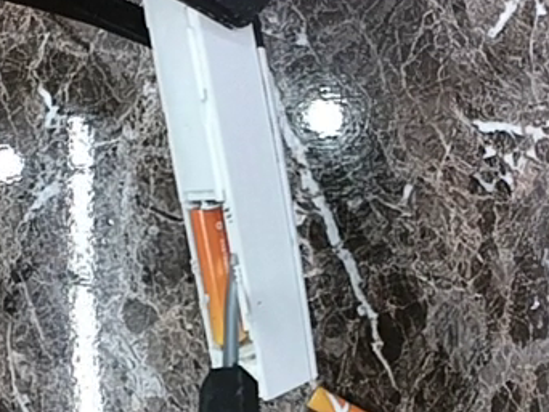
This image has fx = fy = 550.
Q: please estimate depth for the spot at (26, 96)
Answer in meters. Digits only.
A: 0.274
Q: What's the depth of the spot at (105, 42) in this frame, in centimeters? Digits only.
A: 28.0
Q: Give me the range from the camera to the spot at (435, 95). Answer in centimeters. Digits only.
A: 26.5
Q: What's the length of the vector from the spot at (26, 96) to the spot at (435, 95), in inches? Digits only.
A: 8.4
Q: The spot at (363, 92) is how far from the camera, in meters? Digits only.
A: 0.267
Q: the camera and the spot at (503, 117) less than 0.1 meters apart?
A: Nope
